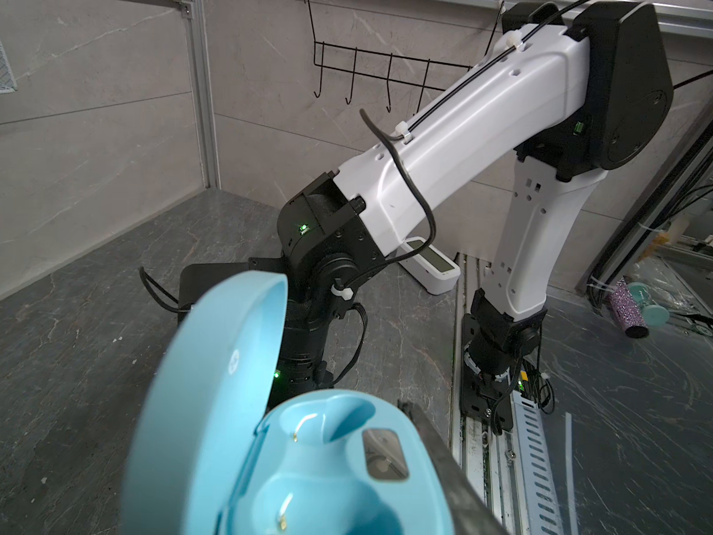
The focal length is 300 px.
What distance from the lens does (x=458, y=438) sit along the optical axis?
3.16 inches

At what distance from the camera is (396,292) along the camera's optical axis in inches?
24.60

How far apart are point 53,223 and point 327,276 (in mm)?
623

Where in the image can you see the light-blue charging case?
[319, 462]

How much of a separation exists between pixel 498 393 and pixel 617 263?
0.422 metres

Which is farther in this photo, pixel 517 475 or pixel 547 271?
pixel 517 475

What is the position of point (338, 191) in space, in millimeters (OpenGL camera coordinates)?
(-15, 55, -227)

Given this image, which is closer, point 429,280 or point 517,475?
point 517,475

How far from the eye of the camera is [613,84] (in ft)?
0.677

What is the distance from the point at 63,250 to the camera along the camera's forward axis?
53.6 cm

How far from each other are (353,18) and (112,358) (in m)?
0.699

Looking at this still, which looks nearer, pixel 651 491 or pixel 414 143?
pixel 414 143

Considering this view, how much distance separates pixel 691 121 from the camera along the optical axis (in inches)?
20.82

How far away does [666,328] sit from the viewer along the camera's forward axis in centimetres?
67.9

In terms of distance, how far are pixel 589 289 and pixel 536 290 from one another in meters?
0.442

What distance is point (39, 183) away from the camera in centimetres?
47.4

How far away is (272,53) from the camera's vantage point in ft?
2.144

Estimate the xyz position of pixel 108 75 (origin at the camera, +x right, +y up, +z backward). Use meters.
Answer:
(-0.474, 0.343, -0.525)
